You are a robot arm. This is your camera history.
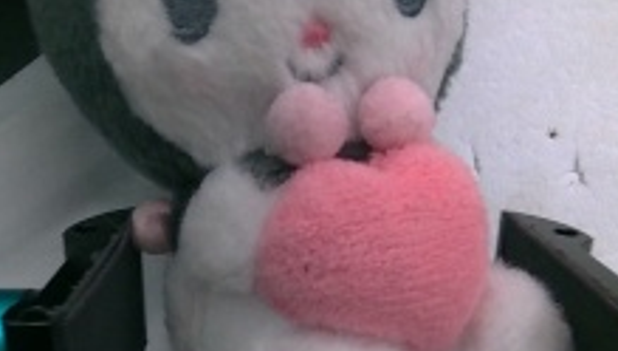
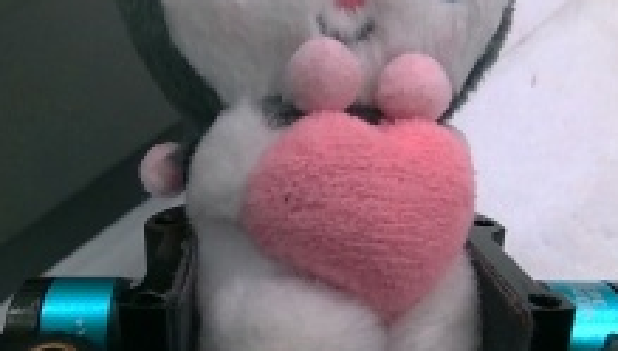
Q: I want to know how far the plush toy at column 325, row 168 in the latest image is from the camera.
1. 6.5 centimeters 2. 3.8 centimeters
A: 1
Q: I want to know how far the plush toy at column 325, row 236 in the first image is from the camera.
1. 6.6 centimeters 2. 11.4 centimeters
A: 1
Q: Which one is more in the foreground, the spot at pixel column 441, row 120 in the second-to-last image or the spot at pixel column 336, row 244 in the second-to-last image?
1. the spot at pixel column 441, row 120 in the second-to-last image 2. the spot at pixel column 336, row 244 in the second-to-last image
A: 2
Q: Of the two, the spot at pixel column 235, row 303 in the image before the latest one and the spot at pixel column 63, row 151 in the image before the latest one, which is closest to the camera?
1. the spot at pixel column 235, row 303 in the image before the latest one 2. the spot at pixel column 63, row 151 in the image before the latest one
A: 1
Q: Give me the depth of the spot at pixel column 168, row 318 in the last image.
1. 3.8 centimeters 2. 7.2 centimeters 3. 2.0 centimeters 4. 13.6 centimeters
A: 2
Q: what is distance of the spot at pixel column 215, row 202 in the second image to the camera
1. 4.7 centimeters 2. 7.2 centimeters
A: 2
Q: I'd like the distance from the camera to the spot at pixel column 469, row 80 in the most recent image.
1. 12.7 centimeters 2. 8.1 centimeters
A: 2
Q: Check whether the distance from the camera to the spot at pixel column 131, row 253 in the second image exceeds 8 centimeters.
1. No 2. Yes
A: 2
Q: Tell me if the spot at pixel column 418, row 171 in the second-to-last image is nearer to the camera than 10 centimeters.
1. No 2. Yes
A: 2
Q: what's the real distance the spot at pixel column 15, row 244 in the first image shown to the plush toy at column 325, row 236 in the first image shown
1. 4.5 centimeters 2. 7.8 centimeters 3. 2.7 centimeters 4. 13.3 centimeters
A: 2
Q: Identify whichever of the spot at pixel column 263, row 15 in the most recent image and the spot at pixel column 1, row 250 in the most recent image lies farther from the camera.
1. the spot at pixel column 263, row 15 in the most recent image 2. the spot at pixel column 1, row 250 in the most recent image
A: 2
